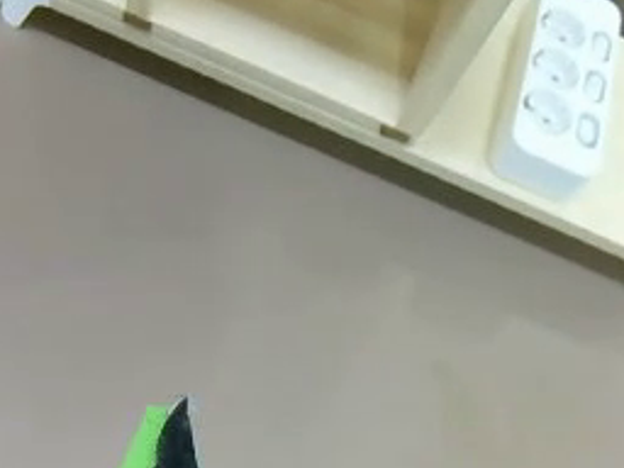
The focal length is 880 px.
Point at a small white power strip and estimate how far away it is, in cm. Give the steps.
Pixel: (552, 132)
Edges: (508, 73), (612, 98)
Size in pixels = sqrt((612 - 508)**2 + (98 - 73)**2) = 107 px
Actual size ~ 7.9 cm
Depth = focal length * actual size / size in pixels = 880 * 7.9 / 107 = 65.0 cm
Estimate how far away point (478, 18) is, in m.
0.48
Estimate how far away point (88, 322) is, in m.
0.53
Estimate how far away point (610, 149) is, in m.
0.67
